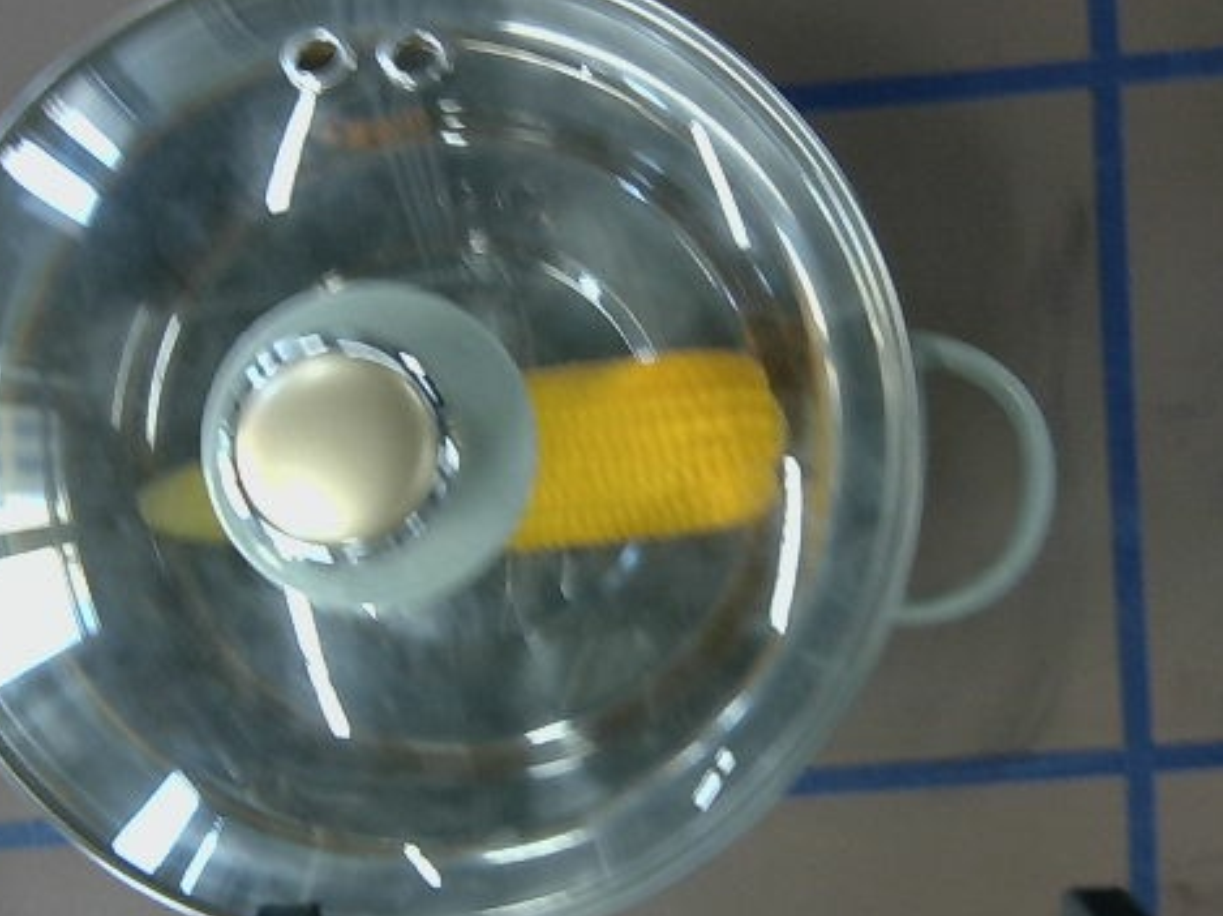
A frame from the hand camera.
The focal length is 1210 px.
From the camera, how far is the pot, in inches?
About 9.1 inches.
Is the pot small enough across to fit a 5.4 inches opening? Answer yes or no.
No.
